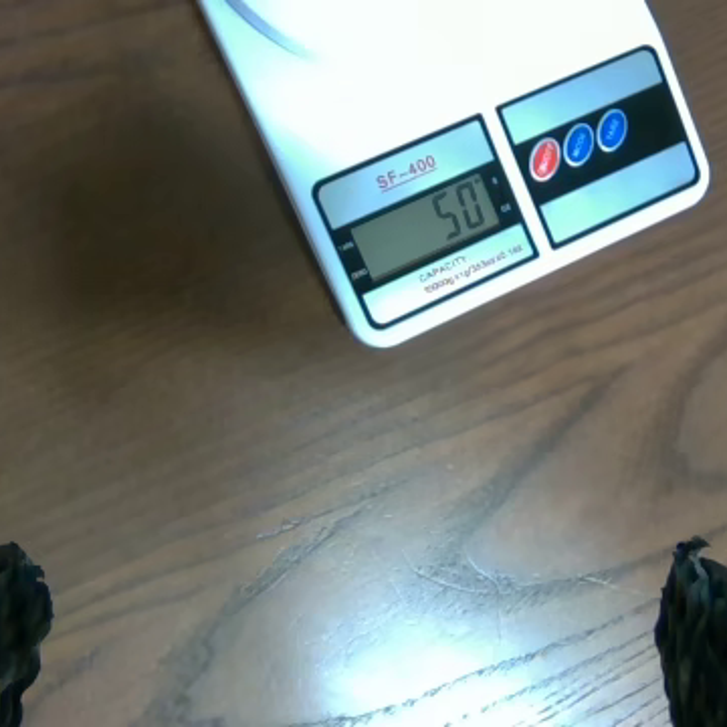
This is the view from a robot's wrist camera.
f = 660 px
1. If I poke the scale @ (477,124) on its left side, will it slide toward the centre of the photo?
no
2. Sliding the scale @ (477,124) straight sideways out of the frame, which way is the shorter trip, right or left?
right
